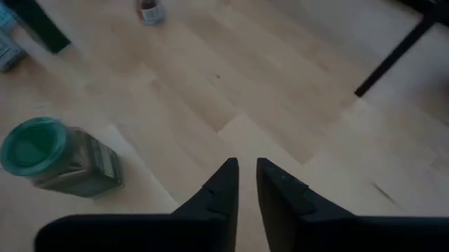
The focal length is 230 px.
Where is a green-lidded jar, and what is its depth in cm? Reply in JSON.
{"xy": [57, 157], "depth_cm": 15.9}
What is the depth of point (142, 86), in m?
0.308
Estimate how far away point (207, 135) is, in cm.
28.0
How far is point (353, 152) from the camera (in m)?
0.272
